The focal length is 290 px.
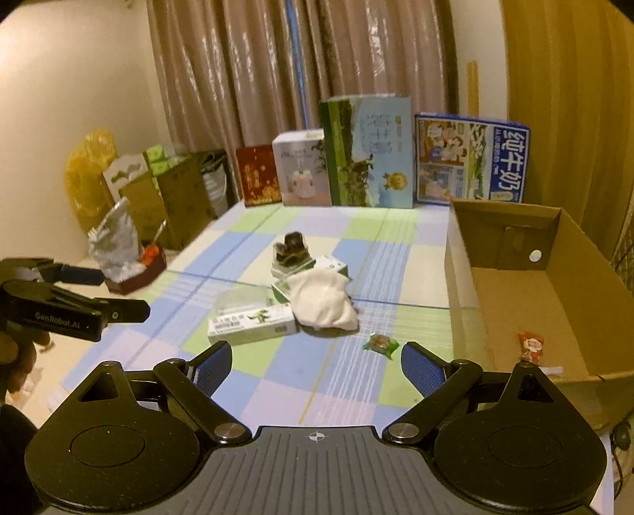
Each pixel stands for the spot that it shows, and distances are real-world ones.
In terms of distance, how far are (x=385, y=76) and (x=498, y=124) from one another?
3.078ft

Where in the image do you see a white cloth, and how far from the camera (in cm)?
[321,303], 39.2 cm

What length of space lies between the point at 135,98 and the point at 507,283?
220.1 cm

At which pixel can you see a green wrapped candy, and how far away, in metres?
(379, 344), 0.361 metres

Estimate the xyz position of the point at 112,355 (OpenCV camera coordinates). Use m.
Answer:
(-0.342, 0.136, 0.398)

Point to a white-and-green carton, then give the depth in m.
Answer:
(254, 324), 0.400 m

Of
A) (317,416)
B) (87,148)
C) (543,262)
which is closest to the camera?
(317,416)

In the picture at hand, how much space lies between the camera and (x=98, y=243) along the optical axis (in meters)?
0.99

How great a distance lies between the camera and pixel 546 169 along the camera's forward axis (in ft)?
1.90

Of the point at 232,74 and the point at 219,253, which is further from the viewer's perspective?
the point at 232,74

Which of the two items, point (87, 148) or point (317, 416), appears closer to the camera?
point (317, 416)

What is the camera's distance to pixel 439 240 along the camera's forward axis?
55.5 centimetres

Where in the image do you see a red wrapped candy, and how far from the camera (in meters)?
(531, 346), 0.300 meters

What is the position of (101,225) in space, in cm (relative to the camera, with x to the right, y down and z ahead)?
(-89.6, -20.2, 99.0)

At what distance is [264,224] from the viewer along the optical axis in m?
0.70

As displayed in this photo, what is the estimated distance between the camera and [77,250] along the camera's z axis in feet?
4.34

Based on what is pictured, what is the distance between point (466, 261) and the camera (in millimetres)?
285

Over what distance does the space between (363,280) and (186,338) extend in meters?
0.30

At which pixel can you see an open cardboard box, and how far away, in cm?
(515, 293), 40.1 cm

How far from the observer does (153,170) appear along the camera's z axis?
4.455 ft

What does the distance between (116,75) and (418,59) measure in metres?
1.80

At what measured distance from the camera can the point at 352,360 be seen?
0.36 m
